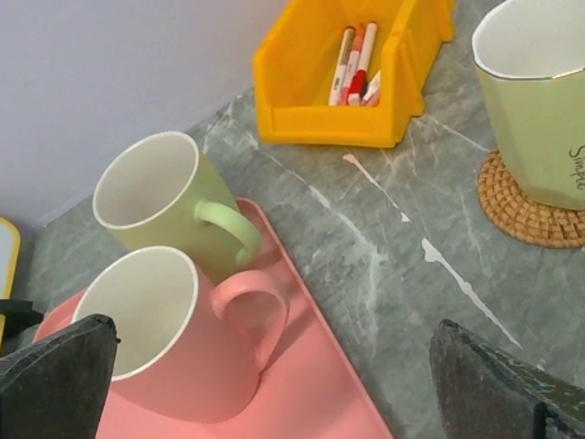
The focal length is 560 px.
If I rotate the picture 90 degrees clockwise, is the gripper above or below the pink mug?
Below

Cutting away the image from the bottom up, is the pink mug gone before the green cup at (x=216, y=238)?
Yes

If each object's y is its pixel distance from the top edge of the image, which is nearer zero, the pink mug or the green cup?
The green cup

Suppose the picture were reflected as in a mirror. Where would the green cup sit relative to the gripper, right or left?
Right

